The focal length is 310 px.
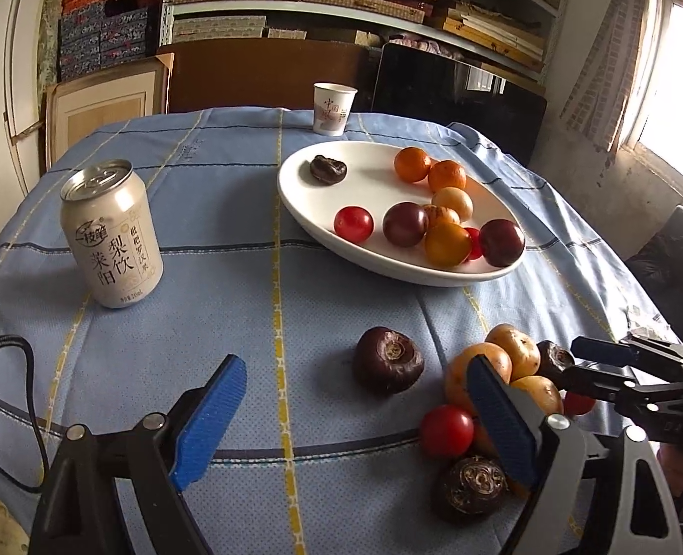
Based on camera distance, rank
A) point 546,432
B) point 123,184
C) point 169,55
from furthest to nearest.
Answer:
point 169,55, point 123,184, point 546,432

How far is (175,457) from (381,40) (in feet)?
5.15

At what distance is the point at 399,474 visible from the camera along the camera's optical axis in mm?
137

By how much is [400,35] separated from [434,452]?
153.8 centimetres

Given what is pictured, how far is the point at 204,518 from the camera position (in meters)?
0.10

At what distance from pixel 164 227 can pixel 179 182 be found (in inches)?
3.48

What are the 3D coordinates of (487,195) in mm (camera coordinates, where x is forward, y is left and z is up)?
(341, -180, 102)

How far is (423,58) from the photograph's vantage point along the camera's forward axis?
1014mm

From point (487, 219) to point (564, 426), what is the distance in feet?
1.00

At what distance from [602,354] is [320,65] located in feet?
4.33

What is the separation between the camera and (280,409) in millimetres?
158

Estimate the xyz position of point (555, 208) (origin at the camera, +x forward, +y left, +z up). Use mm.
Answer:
(417, -360, 118)

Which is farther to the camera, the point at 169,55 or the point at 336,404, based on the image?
the point at 169,55

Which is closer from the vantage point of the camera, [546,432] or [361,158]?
[546,432]

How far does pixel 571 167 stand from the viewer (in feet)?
3.97

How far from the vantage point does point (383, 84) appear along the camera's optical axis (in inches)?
42.43

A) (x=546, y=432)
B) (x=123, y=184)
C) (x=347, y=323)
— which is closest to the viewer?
(x=546, y=432)

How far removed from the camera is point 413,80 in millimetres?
1075

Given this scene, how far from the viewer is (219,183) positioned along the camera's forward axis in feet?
1.03

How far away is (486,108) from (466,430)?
152.1cm

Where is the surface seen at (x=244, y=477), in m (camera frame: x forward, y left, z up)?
(0.125, 0.050, -0.100)

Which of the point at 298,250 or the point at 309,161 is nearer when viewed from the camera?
the point at 298,250

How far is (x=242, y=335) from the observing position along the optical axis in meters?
0.19
